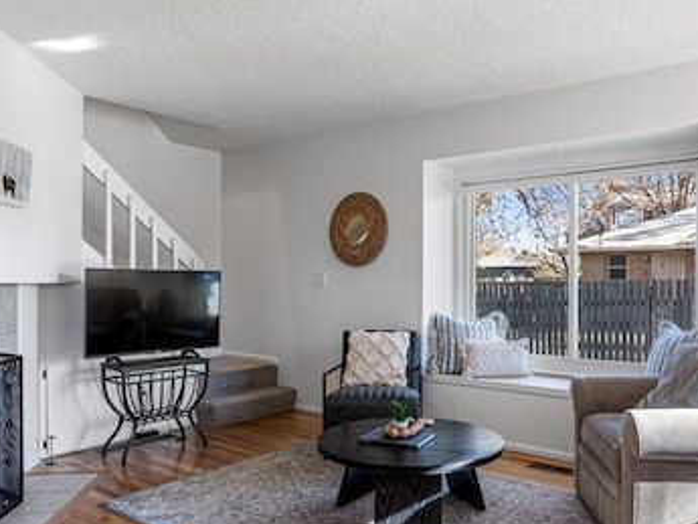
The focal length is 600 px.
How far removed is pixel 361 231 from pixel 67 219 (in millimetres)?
2163

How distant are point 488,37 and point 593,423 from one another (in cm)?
209

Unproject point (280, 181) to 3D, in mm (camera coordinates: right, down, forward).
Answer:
(-617, -732, 5626)

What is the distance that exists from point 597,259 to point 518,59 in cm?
159

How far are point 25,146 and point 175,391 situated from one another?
6.69 ft

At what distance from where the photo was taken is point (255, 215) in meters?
5.84

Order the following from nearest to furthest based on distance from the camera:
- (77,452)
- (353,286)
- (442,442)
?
(442,442) < (77,452) < (353,286)

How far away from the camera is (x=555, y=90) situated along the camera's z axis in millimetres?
3994

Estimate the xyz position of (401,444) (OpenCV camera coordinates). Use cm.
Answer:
(26, 88, 280)

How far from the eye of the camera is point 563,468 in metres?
3.64

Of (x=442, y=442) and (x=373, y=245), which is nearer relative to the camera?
(x=442, y=442)

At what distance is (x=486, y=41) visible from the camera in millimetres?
3292

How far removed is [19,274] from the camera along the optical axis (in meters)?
3.52

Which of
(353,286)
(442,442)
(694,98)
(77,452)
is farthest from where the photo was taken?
(353,286)

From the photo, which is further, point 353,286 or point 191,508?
point 353,286

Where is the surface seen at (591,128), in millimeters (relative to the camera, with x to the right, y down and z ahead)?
(1579, -857, 3826)

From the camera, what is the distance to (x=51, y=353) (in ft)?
13.5

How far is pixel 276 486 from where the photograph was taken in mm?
3372

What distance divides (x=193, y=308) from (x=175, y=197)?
5.88 feet

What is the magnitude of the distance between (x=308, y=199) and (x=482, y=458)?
3271 millimetres

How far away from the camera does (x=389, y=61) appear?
3626 mm

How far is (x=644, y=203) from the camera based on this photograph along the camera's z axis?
13.4ft

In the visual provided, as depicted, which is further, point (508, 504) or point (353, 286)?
point (353, 286)
